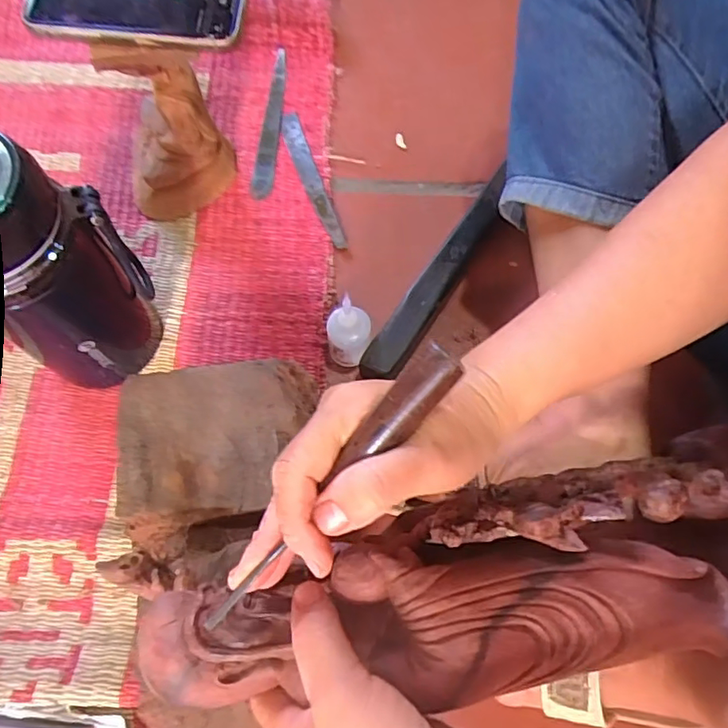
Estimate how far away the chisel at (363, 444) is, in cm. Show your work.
Edges: (445, 350), (211, 630)
True span ≈ 15.4 cm
Span in pixels = √((445 − 211)² + (630 − 350)²) = 365 px
Focal length ≈ 560 px
Depth = focal length × true span / span in pixels = 560 × 15.4 / 365 = 23.6 cm
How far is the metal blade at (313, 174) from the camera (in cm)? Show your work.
Edges: (285, 114), (340, 249)
True span ≈ 14.6 cm
Span in pixels = √((340 − 285)² + (249 − 114)²) = 146 px
Depth = focal length × true span / span in pixels = 560 × 14.6 / 146 = 56.0 cm
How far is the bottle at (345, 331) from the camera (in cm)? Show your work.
Edges: (346, 294), (346, 367)
True span ≈ 6.0 cm
Span in pixels = 367 − 294 = 73 px
Depth = focal length × true span / span in pixels = 560 × 6.0 / 73 = 46.0 cm
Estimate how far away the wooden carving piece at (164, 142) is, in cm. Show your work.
Edges: (118, 42), (175, 221)
True span ≈ 16.2 cm
Span in pixels = √((175 − 118)² + (221 − 42)²) = 188 px
Depth = focal length × true span / span in pixels = 560 × 16.2 / 188 = 48.3 cm
